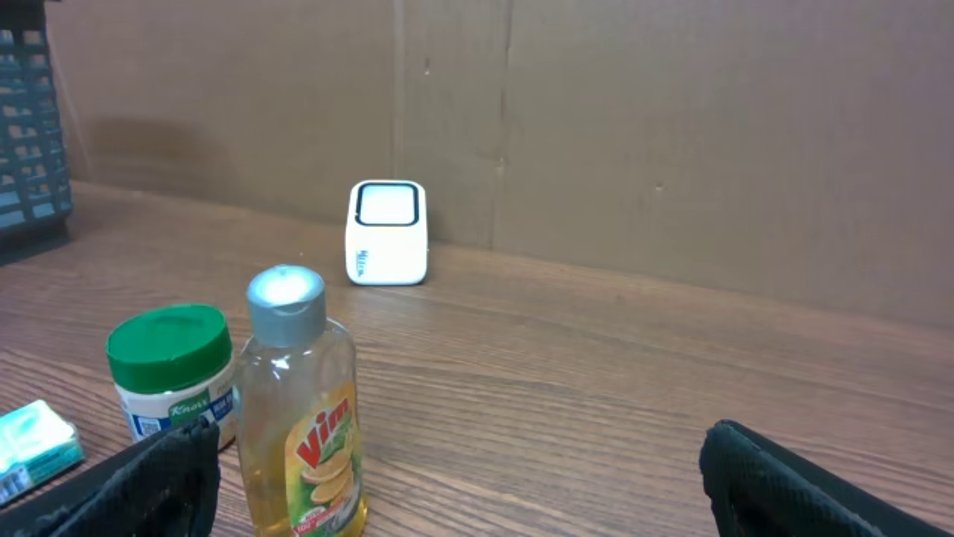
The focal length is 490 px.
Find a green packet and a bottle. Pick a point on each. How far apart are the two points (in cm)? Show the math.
Green packet: at (40, 449), depth ≈ 28.6 cm
Bottle: at (300, 437), depth ≈ 21.7 cm
Difference in the image plane ≈ 18.3 cm
Depth difference = 28.6 - 21.7 = 6.9 cm
Distance = sqrt(difference in the image plane^2 + depth difference^2) = sqrt(18.3^2 + 6.9^2) = 19.6 cm
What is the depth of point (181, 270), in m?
0.554
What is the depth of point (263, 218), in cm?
72.0
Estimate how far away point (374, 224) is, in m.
0.540
